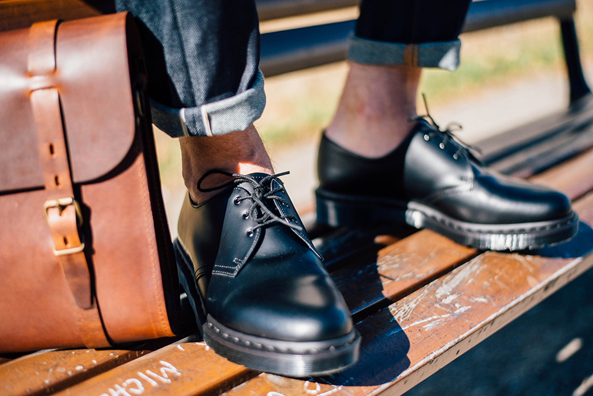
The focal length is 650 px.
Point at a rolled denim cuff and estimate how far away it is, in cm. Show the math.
Location: (212, 114)
Endpoints: (156, 125), (265, 103)
Size in the image = √((265 - 156)² + (125 - 103)²) = 111 px
True size ≈ 10.1 cm
Distance = focal length × true size / size in the image = 650 × 10.1 / 111 = 59.1 cm
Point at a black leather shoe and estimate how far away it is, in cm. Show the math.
Location: (440, 195)
Endpoints: (319, 171), (577, 221)
Size in the image = √((577 - 319)² + (221 - 171)²) = 263 px
True size ≈ 30.8 cm
Distance = focal length × true size / size in the image = 650 × 30.8 / 263 = 76.1 cm
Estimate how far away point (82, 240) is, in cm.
53.1
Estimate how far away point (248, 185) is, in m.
0.607
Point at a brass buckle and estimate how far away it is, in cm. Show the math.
Location: (78, 221)
Endpoints: (60, 198), (74, 253)
Size in the image = √((74 - 60)² + (253 - 198)²) = 57 px
True size ≈ 4.6 cm
Distance = focal length × true size / size in the image = 650 × 4.6 / 57 = 52.5 cm
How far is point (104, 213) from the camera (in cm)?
53.5
